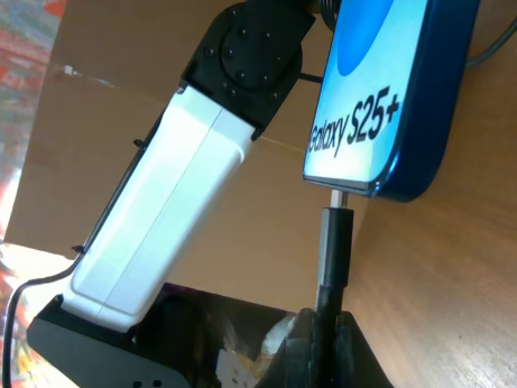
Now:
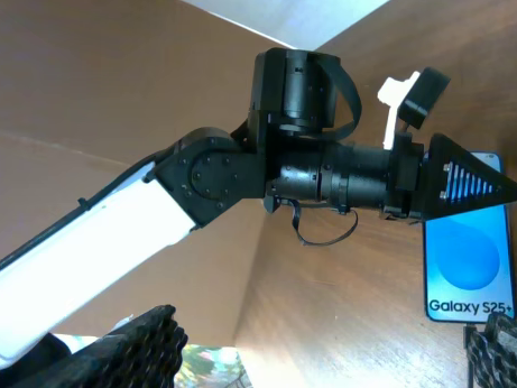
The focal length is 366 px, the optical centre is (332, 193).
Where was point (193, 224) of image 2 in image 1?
moved
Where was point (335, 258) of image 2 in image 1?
[464, 248]
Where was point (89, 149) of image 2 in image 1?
hidden
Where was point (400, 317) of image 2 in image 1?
out of view
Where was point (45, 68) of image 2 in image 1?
[179, 36]
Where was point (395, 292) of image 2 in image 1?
out of view
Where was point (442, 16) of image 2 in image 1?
out of view
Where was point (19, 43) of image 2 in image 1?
[159, 12]
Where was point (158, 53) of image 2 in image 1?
hidden
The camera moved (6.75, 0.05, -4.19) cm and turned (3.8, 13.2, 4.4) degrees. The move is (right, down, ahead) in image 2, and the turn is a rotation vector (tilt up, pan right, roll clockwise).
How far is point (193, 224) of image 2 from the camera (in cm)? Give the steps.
Match in image 1: it moved, so can't triangulate
Estimated depth ≈ 27.5 cm
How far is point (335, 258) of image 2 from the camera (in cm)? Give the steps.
Match in image 1: (464, 248)
Lens distortion: small
Without the rotation = (464, 248) rotated by (-3.8, -13.2, -4.4) degrees = (380, 263)
Shift in x = 380 − 335 = 45 px
Pixels from centre = 380 − 332 = 48 px
Depth = (focal length × move right − pixels from centre × move ahead) / shift = (366 × 6.75 − 48 × (-4.19)) / 45 = (2470.5 − (-201.12)) / 45 = 2671.62 / 45 = 59.4 cm
